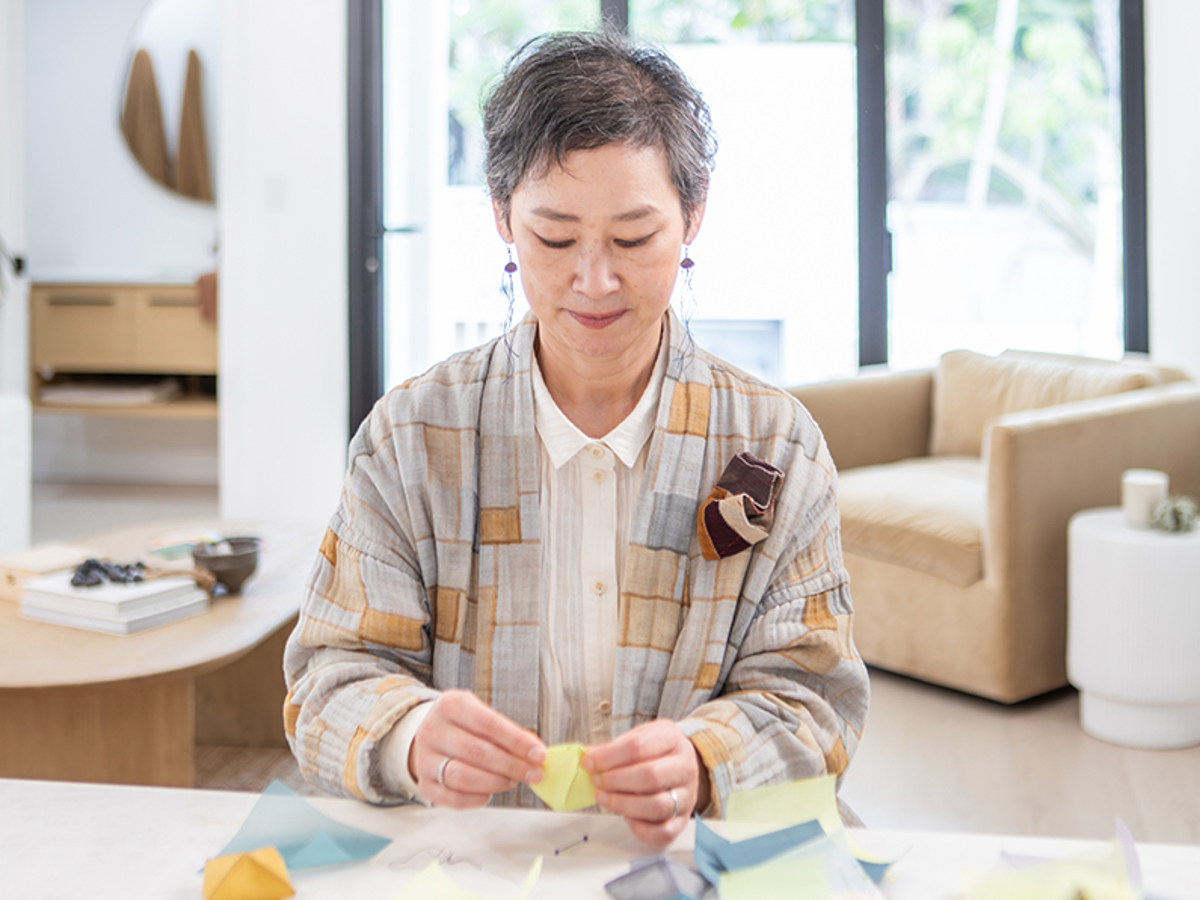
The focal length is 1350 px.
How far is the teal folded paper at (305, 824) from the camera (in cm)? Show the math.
Edge pixels: (262, 792), (377, 853)
True size ≈ 9.1 cm
Apparent size = √((377 − 262)² + (853 − 792)²) = 130 px
Distance = focal length × true size ÷ apparent size = 1350 × 9.1 ÷ 130 = 94.5 cm
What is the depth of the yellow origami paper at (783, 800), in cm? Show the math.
Edge pixels: (725, 818), (836, 802)
True size ≈ 8.1 cm
Apparent size = √((836 − 725)² + (818 − 802)²) = 112 px
Distance = focal length × true size ÷ apparent size = 1350 × 8.1 ÷ 112 = 97.6 cm
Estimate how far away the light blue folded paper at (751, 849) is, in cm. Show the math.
Edge pixels: (695, 832), (824, 833)
True size ≈ 8.8 cm
Apparent size = √((824 − 695)² + (833 − 832)²) = 129 px
Distance = focal length × true size ÷ apparent size = 1350 × 8.8 ÷ 129 = 92.1 cm
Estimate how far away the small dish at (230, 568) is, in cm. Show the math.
Edge pixels: (192, 556), (259, 556)
True size ≈ 12.9 cm
Apparent size = 259 − 192 = 67 px
Distance = focal length × true size ÷ apparent size = 1350 × 12.9 ÷ 67 = 259.9 cm
